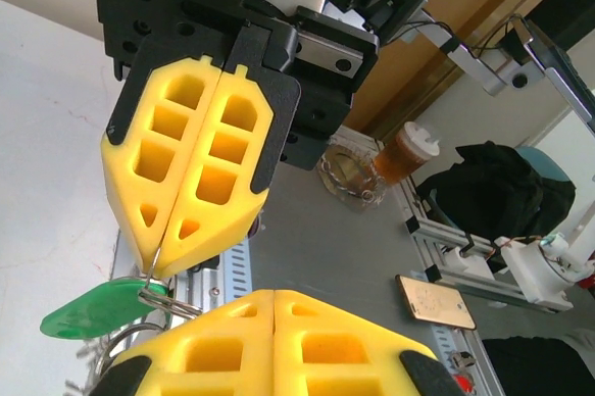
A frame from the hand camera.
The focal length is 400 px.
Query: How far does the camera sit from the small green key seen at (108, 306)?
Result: approximately 11.8 cm
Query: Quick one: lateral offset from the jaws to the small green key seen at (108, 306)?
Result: left by 4.9 cm
